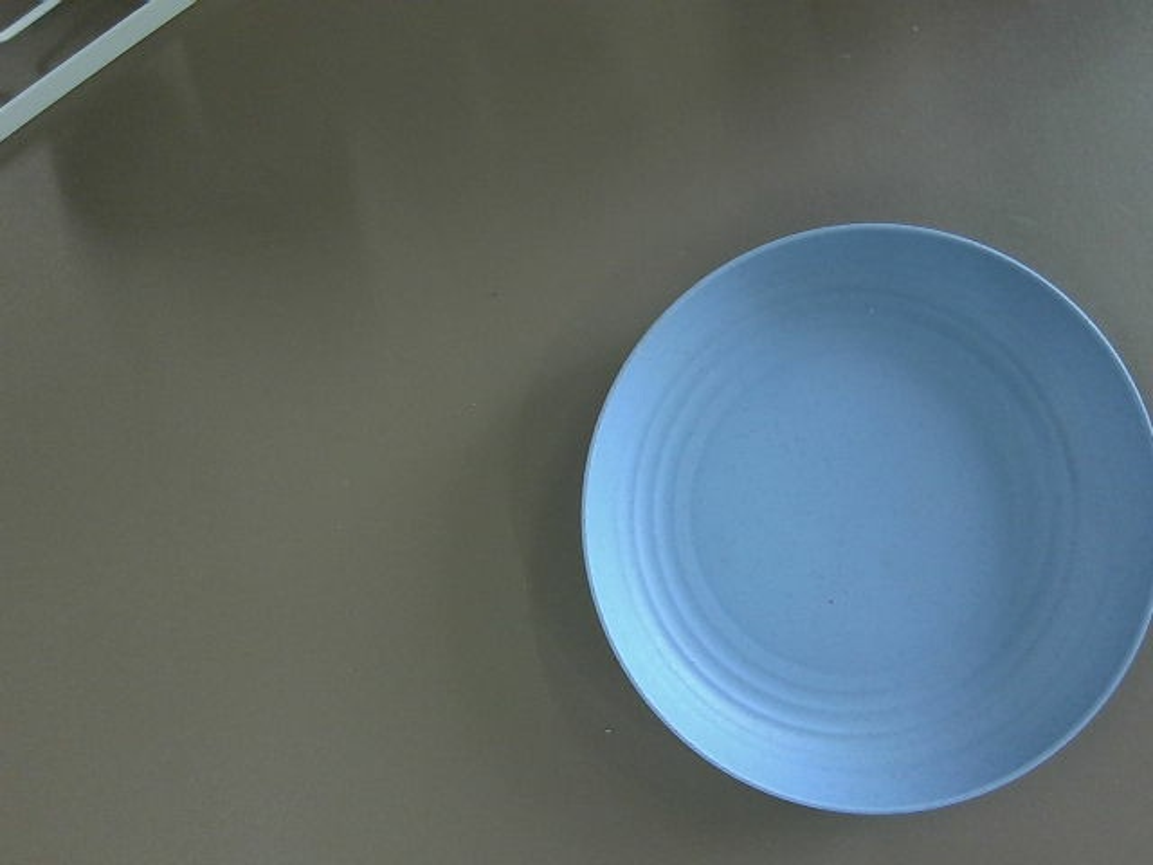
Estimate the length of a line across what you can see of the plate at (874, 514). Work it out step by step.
Actual size ≈ 22.8 cm
Opposite edges: (867, 224), (867, 813)
Apparent size = 813 − 224 = 589 px
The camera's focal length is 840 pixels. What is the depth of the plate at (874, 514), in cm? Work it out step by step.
Depth = focal length × actual size ÷ apparent size = 840 × 22.8 ÷ 589 = 32.5 cm
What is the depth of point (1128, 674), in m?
0.349
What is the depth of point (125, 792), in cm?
33.8
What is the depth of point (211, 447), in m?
0.343
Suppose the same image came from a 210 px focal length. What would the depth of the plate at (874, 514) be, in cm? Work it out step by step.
Depth = focal length × actual size ÷ apparent size = 210 × 22.8 ÷ 589 = 8.1 cm
